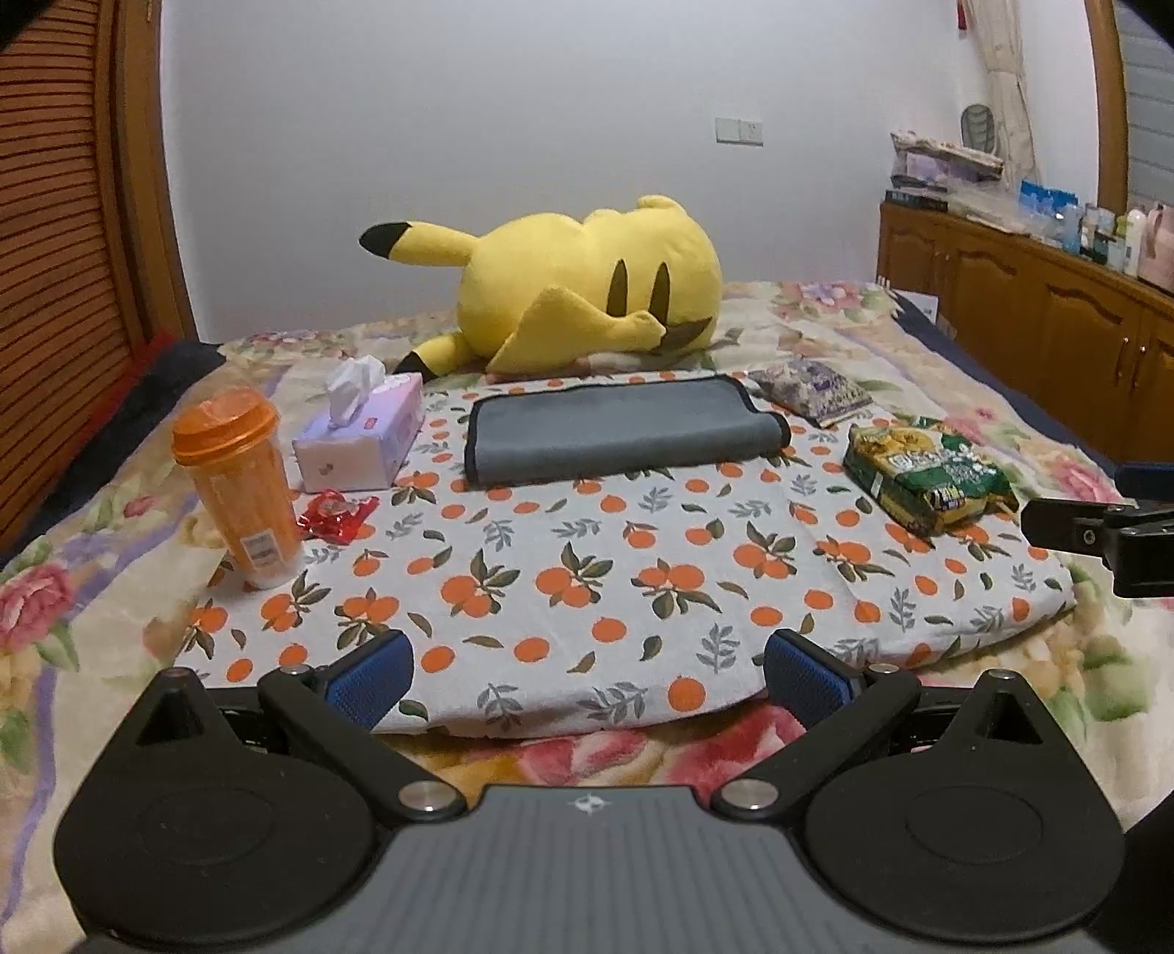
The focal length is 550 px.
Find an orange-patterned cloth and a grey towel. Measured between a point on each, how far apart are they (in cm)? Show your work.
Orange-patterned cloth: pixel (588, 573), depth ≈ 37.7 cm
Grey towel: pixel (617, 434), depth ≈ 50.4 cm
Difference in the image plane ≈ 11.6 cm
Depth difference = 50.4 - 37.7 = 12.7 cm
Straight-line distance = √(difference in the image plane² + depth difference²) = √(11.6² + 12.7²) = 17.2 cm
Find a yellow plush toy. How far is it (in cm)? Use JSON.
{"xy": [588, 287], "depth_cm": 70.8}
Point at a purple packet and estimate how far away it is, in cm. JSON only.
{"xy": [811, 390], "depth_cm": 58.0}
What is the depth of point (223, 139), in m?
1.21
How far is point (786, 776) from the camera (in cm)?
6.4
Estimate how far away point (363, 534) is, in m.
0.42
